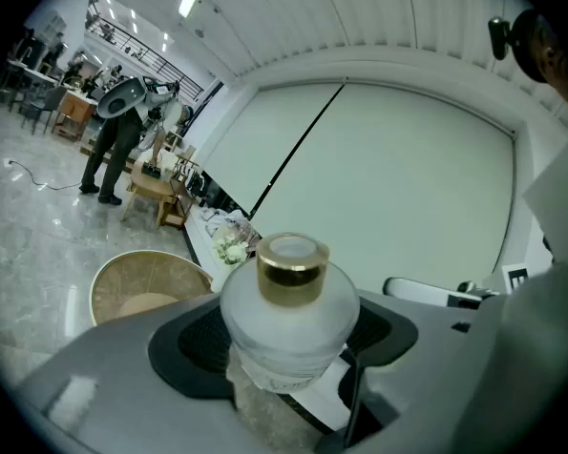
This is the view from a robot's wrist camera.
Question: Depth reading at point <260, 166>? [centimetres] Format: JSON
Answer: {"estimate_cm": 145.1}

Question: Estimate the distance between the camera and point <179, 180>. [centimetres] Format: JSON
Answer: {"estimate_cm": 193.0}

Question: Where in the image do you see the frosted container, and how far from the camera (in centimetres)? Format: JSON
Answer: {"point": [288, 309], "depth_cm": 7.6}

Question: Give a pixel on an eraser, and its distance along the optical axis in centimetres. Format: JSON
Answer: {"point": null, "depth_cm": null}

